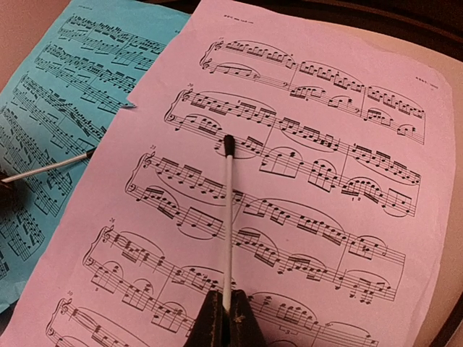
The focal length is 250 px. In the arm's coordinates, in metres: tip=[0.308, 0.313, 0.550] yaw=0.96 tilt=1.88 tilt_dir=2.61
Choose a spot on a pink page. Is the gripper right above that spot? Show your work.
Pink page: at (340, 123)
Spot straight below the gripper: (225, 302)
Error right in the picture ≈ 0.045 m
Error up in the picture ≈ 0.045 m
Picture right, in the arm's axes = (cos(yaw), sin(yaw)) = (cos(0.96), sin(0.96)) = (0.574, 0.819)
Picture up, in the arm's axes = (-sin(yaw), cos(yaw)) = (-0.819, 0.574)
Move = error right × picture right + error up × picture up = 0.045 × (0.574, 0.819) + 0.045 × (-0.819, 0.574) = (-0.011, 0.063) m
Target = tip + move = (0.308, 0.313) + (-0.011, 0.063) = (0.297, 0.376) m
Length of the move = √((-0.011)² + 0.063²) = 0.064 m
Lined up (within 0.02 m)? 0.064 ≥ 0.02, so no
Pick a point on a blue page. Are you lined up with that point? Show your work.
Blue page: at (63, 97)
Spot straight below the gripper: (225, 302)
Error right in the picture ≈ -0.152 m
Error up in the picture ≈ 0.083 m
Picture right, in the arm's axes = (cos(yaw), sin(yaw)) = (cos(0.96), sin(0.96)) = (0.574, 0.819)
Picture up, in the arm's axes = (-sin(yaw), cos(yaw)) = (-0.819, 0.574)
Move = error right × picture right + error up × picture up = -0.152 × (0.574, 0.819) + 0.083 × (-0.819, 0.574) = (-0.155, -0.077) m
Target = tip + move = (0.308, 0.313) + (-0.155, -0.077) = (0.153, 0.236) m
Length of the move = √((-0.155)² + (-0.077)²) = 0.173 m
Lined up (within 0.02 m)? 0.173 ≥ 0.02, so no
